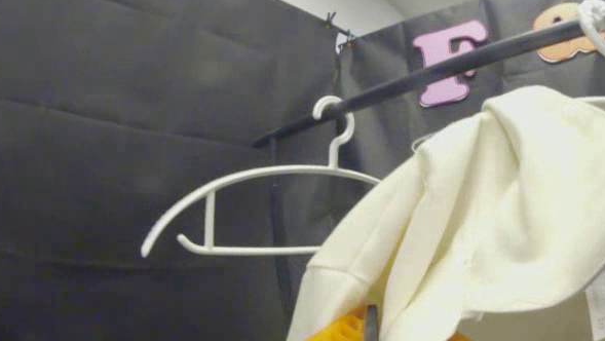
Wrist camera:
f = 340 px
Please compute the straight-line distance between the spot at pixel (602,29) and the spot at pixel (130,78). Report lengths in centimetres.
About 100.3 centimetres
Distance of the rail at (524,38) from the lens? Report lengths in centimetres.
About 19.6 centimetres
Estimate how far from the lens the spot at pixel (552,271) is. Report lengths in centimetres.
About 8.6 centimetres
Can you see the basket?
No
